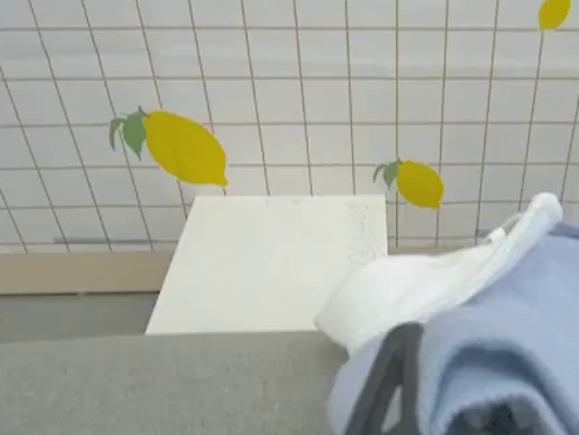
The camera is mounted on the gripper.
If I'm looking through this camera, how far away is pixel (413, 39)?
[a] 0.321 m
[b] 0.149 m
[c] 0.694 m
[c] 0.694 m
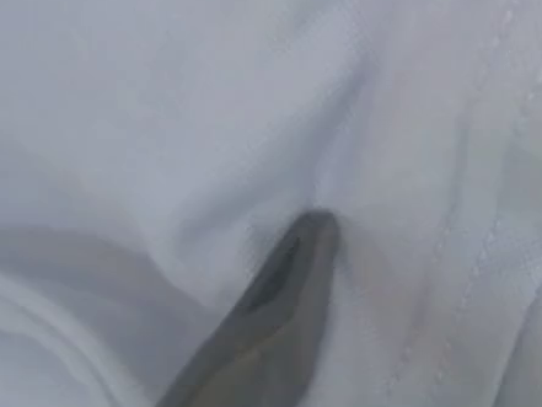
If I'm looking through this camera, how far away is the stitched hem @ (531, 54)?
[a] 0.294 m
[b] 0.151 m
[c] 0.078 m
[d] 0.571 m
[c] 0.078 m
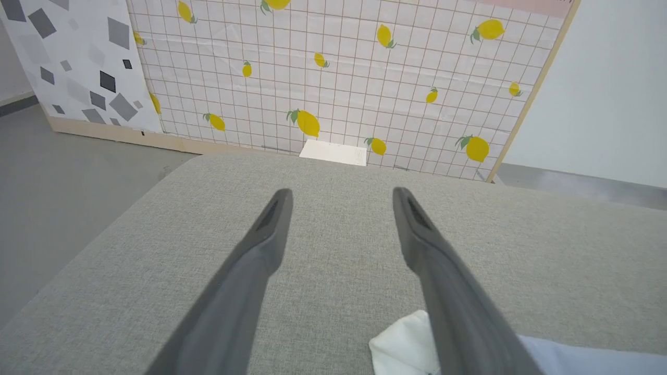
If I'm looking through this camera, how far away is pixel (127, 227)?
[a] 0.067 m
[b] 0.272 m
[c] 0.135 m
[b] 0.272 m
